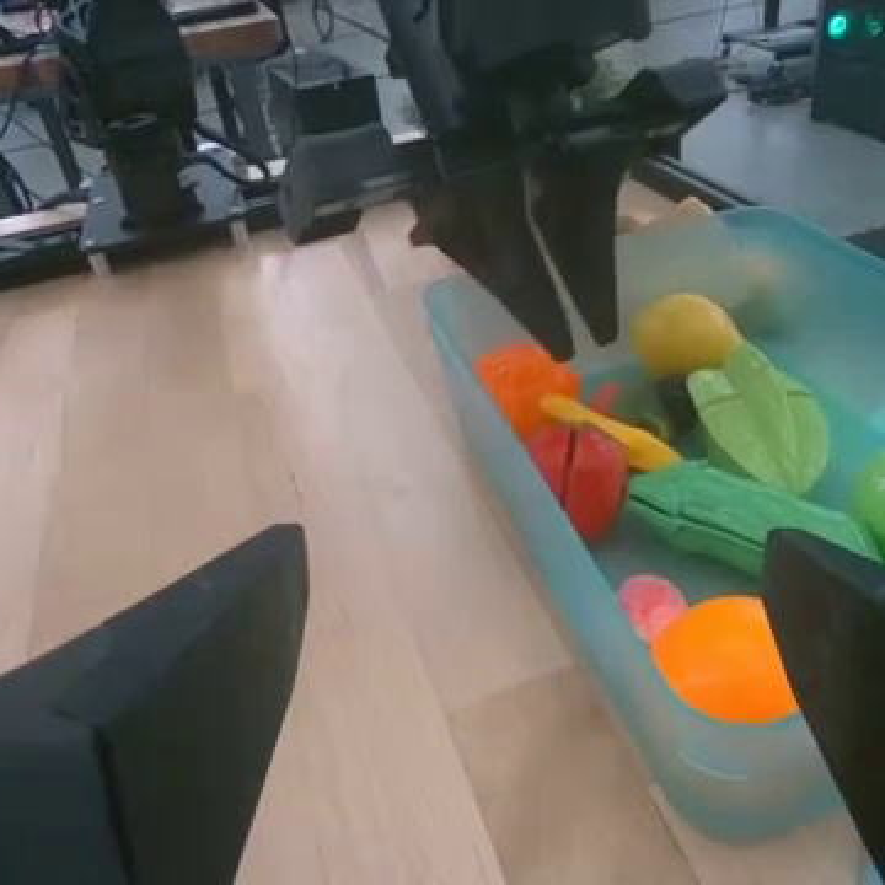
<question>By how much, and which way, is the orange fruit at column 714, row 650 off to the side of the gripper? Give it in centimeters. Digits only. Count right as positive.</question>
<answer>5.6</answer>
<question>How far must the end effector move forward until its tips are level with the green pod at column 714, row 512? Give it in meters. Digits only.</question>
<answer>0.163</answer>
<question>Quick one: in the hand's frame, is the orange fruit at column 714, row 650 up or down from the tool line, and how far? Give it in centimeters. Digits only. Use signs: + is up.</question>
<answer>-7.5</answer>
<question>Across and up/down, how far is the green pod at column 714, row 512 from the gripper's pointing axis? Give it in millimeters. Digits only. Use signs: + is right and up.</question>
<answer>77, -70</answer>
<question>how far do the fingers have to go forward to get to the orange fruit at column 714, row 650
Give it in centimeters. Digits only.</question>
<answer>8.7</answer>
